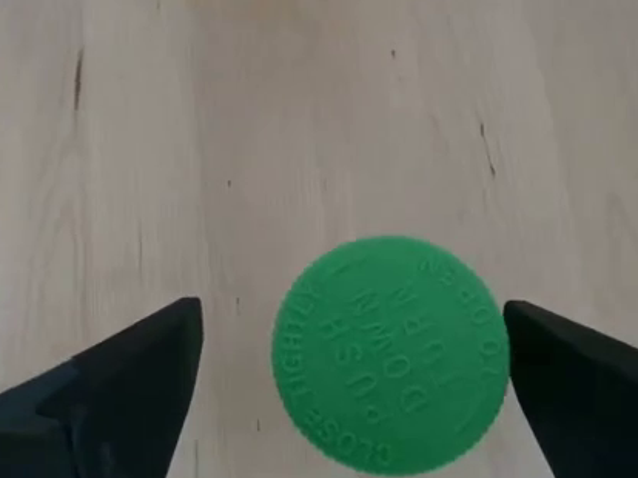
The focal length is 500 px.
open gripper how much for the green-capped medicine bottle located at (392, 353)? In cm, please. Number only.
4.2
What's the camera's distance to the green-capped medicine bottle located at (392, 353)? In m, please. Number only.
0.086
